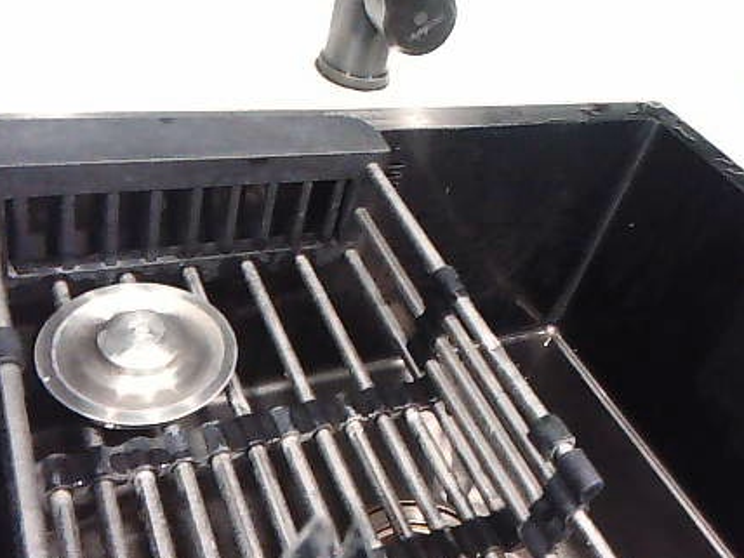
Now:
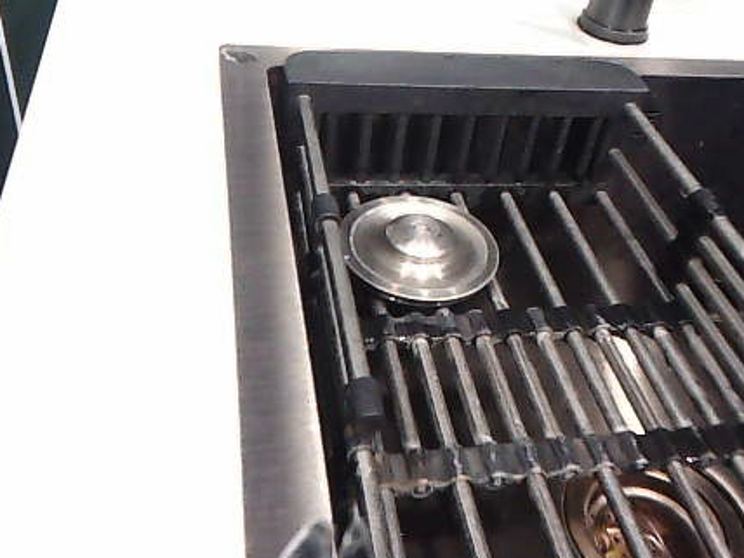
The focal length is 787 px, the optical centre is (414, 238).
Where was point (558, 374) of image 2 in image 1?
[306, 488]
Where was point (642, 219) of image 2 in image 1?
[392, 286]
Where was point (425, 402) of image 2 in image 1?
[150, 556]
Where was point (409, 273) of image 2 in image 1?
[128, 390]
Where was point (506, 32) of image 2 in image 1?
[237, 78]
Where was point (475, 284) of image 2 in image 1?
[210, 391]
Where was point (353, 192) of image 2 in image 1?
[60, 280]
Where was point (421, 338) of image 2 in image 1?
[145, 470]
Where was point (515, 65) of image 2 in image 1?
[245, 125]
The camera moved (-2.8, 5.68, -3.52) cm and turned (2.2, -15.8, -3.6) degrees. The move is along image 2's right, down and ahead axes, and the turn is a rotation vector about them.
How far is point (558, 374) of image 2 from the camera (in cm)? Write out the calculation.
Match in image 1: (306, 488)
Lens distortion: small
Without the rotation = (306, 488) rotated by (-2.2, 15.8, 3.6) degrees = (508, 521)
Parallax in y = 521 - 374 = 147 px
Pixels from centre = 521 - 238 = 283 px
Depth = (focal length · move down - pixels from centre · move ahead) / parallax = (787 · 5.68 - 283 · (-3.52)) / 147 = (4470.16 - (-996.16)) / 147 = 5466.32 / 147 = 37.2 cm
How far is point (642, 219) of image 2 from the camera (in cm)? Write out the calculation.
Match in image 1: (392, 286)
Lens distortion: small
Without the rotation = (392, 286) rotated by (-2.2, 15.8, 3.6) degrees = (609, 324)
Parallax in y = 324 - 219 = 105 px
Pixels from centre = 324 - 238 = 86 px
Depth = (focal length · move down - pixels from centre · move ahead) / parallax = (787 · 5.68 - 86 · (-3.52)) / 105 = (4470.16 - (-302.72)) / 105 = 4772.88 / 105 = 45.5 cm
